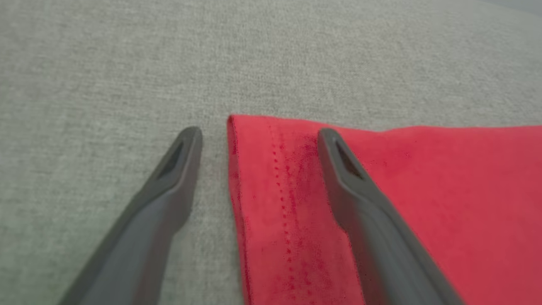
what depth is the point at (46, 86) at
Approx. 0.111 meters
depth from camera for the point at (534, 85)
Approx. 0.182 meters
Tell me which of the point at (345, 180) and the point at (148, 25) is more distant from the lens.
The point at (148, 25)
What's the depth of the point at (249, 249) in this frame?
Approx. 0.096 meters
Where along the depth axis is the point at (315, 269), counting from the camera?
Approx. 0.099 meters
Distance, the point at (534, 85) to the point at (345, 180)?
Approx. 0.179 meters
